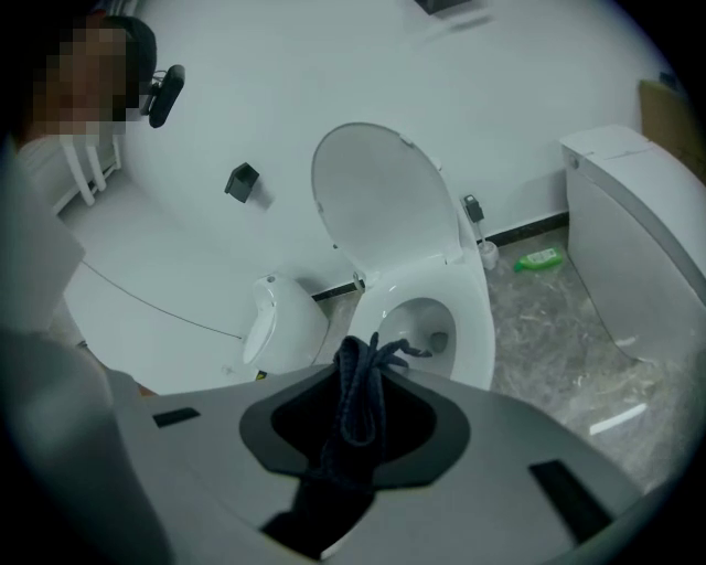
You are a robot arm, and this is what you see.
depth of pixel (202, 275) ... 49.2 in
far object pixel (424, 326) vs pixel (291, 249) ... pixel (291, 249)
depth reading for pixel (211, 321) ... 49.0 in
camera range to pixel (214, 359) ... 46.8 in
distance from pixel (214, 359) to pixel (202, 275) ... 31.4 in
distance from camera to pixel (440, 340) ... 22.1 in
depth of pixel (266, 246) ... 45.3 in
